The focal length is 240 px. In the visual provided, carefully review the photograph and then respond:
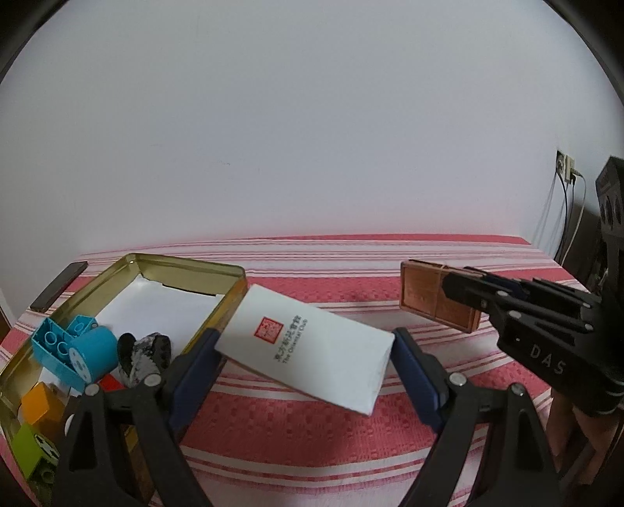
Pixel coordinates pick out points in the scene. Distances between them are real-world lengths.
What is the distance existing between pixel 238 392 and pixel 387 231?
383 mm

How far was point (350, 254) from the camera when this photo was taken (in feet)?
1.196

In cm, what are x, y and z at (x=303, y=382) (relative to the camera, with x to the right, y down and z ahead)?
(-0.2, 4.8, 9.2)

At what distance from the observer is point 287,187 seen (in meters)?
0.387

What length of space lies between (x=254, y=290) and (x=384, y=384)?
131 mm

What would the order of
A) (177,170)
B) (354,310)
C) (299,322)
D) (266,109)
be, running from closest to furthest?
(299,322) → (354,310) → (266,109) → (177,170)

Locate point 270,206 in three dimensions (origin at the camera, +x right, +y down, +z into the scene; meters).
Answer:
(-0.063, -0.106, 0.401)

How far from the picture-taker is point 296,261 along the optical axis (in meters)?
0.347

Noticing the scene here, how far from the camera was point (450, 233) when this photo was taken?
17.67 inches

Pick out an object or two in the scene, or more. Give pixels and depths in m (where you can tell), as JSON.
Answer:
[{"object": "wall socket", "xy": [564, 166]}, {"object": "flat white cardboard box", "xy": [308, 345], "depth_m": 0.103}, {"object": "gold rectangular tin", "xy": [187, 269], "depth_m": 0.252}, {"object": "flat dark slab", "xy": [59, 287]}, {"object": "plain white wall", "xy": [296, 137], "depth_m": 0.343}, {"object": "red-and-white striped cloth", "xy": [312, 413], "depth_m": 0.151}]

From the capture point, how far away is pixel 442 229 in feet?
1.453

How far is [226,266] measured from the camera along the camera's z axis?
0.232 m

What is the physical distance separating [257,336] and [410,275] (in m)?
0.138

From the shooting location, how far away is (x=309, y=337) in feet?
0.344

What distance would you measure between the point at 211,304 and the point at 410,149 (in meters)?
0.395

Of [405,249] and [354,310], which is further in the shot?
[405,249]

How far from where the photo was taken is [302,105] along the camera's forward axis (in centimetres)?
31.4

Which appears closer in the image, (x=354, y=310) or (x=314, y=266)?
(x=354, y=310)
